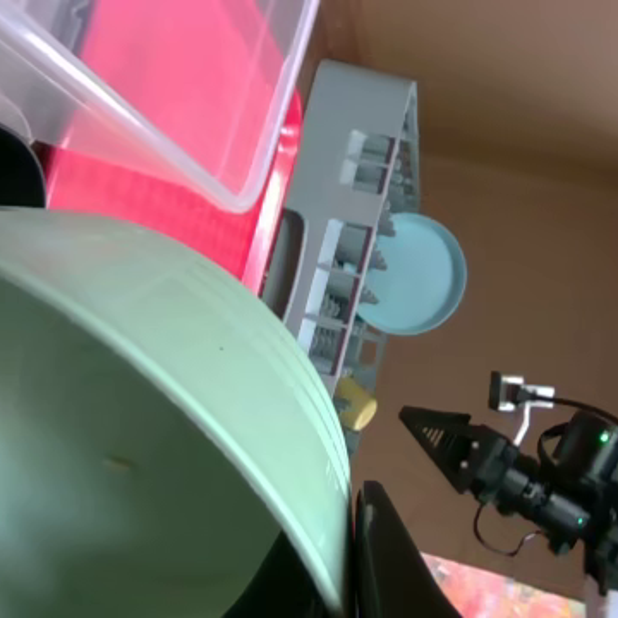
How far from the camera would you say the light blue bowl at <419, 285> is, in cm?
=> I'd say 83.9 cm.
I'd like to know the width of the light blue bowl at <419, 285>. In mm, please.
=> Something like 118 mm.
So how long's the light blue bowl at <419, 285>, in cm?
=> 17.6 cm.
